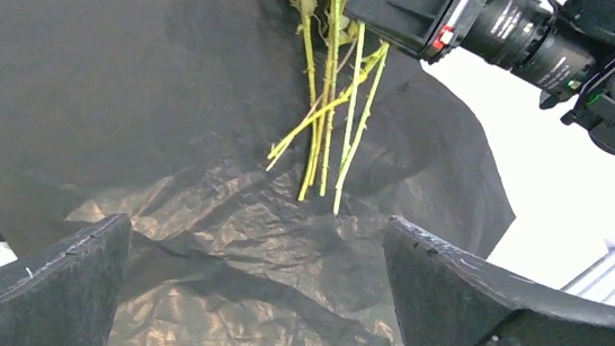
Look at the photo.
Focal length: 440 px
Operator: How far ahead, along the approach direction, is the stem at pixel (382, 64) from the gripper fingers? No need to be exact. Don't use digits.
Robot: Three hundred sixty-five millimetres
Operator: how far is the stem at pixel (382, 64) off the gripper centerline, left or right? No need to be exact. Don't use digits.
Robot: One hundred fifty-one millimetres to the right
